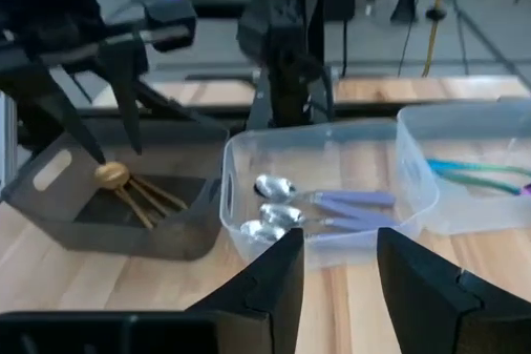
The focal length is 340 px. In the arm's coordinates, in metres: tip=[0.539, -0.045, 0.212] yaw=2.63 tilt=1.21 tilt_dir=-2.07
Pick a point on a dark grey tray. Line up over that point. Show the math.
Dark grey tray: at (105, 231)
Where the gripper would land: below the picture
Gap right in the picture ≈ -0.209 m
Gap up in the picture ≈ 0.135 m
Picture right, in the arm's axes = (cos(yaw), sin(yaw)) = (cos(2.63), sin(2.63)) = (-0.872, 0.490)
Picture up, in the arm's axes = (-sin(yaw), cos(yaw)) = (-0.490, -0.872)
Move = gap right · picture right + gap up · picture up = -0.209 · (-0.872, 0.490) + 0.135 · (-0.490, -0.872) = (0.116, -0.220) m
Target = tip + move = (0.539, -0.045) + (0.116, -0.220) = (0.655, -0.265) m
Distance to move = √(0.116² + (-0.220)²) = 0.249 m
Lined up to begin with (within 0.02 m)? 0.249 ≥ 0.02, so no
